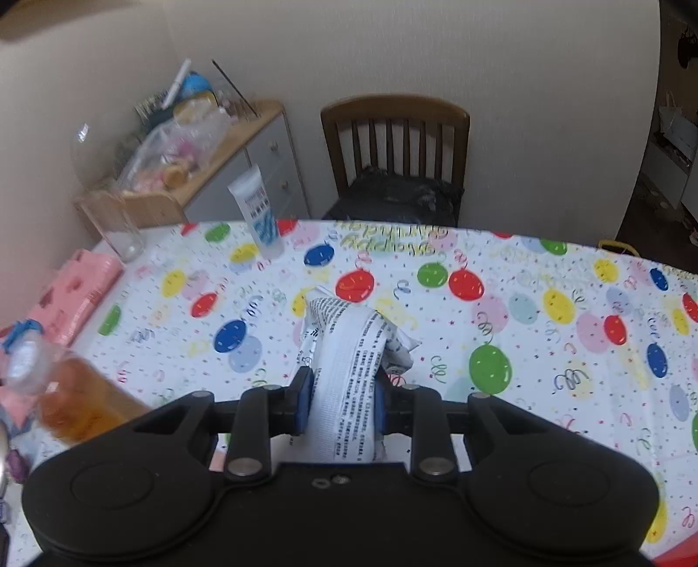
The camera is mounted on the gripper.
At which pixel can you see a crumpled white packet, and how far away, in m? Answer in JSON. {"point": [349, 371], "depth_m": 0.123}
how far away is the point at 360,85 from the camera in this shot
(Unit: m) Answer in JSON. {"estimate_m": 0.817}
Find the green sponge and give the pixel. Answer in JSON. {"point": null}
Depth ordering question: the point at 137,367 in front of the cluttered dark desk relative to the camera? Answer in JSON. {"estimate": null}
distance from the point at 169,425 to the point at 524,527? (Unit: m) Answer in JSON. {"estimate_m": 0.087}
